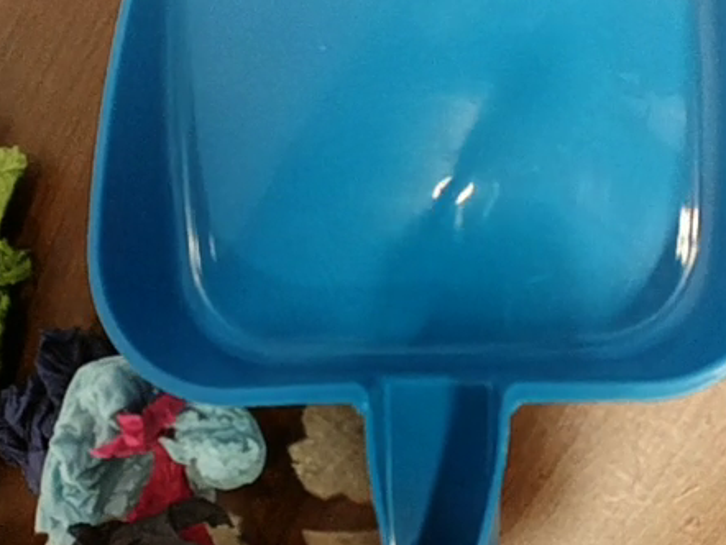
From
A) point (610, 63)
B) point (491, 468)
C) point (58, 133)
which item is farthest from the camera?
point (58, 133)

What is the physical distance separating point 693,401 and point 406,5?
9.9 cm

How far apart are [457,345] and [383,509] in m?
0.034

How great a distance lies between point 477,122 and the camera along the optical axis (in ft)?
0.323

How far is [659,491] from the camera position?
99 millimetres

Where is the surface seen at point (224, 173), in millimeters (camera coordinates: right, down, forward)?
(-27, -20, 105)

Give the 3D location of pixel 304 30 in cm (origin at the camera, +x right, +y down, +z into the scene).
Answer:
(-1.3, -4.9, 10.4)

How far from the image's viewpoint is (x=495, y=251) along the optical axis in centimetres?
9.7

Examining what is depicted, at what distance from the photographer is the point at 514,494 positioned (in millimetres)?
106

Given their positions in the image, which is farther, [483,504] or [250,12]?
[250,12]

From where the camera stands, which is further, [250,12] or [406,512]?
[250,12]

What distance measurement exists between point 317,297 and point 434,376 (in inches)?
1.21

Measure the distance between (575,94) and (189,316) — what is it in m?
0.083

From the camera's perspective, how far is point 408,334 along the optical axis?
0.323 feet

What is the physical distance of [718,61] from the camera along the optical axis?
0.288ft

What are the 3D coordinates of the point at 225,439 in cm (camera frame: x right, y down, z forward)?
(-2.5, 3.0, 9.5)

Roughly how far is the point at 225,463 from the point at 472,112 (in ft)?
0.255

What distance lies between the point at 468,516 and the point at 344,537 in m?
0.051

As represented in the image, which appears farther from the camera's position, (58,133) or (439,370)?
(58,133)

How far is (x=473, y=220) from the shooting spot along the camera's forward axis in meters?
0.098

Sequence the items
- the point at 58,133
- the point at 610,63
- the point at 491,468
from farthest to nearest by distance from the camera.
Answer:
1. the point at 58,133
2. the point at 610,63
3. the point at 491,468

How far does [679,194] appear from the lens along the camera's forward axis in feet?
0.300

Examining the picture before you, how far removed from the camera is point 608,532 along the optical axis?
0.102 metres
